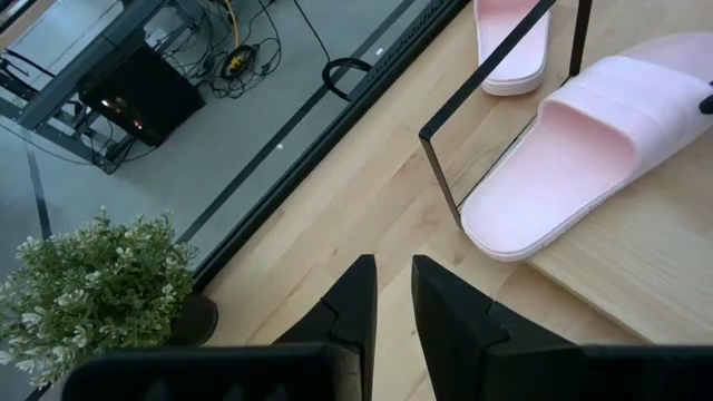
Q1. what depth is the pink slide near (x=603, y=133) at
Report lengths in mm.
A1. 298

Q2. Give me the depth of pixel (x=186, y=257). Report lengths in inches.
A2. 15.8

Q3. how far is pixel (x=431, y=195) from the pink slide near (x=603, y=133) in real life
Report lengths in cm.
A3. 18.4

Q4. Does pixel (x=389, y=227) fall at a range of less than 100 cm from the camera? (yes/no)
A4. Yes

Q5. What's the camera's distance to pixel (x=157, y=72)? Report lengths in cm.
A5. 210.3

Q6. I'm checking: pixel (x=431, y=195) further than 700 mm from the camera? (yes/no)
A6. No

